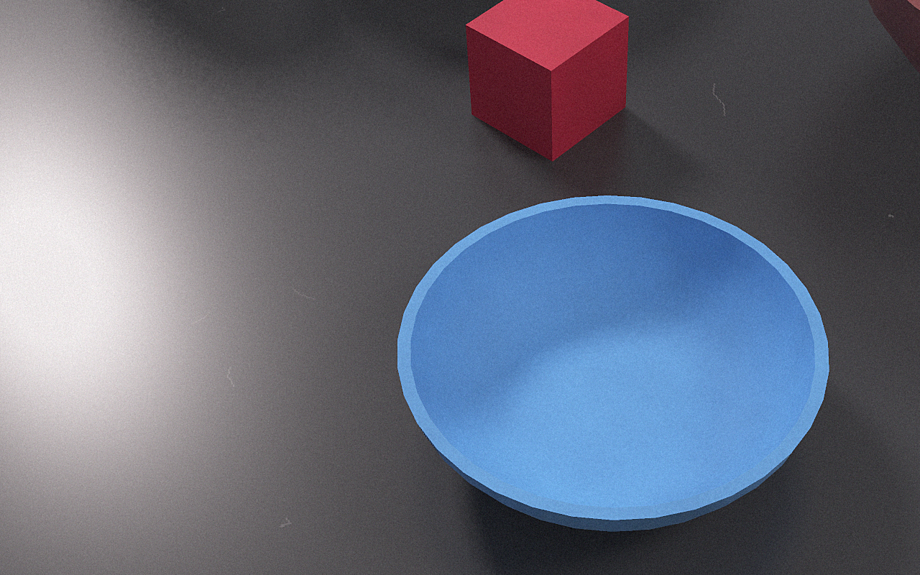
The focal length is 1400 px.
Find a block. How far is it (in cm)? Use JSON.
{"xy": [548, 70], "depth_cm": 37.4}
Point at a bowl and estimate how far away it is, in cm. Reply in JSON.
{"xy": [612, 361], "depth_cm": 33.9}
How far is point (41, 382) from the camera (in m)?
0.350
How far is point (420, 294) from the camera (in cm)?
32.8
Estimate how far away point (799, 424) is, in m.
0.296
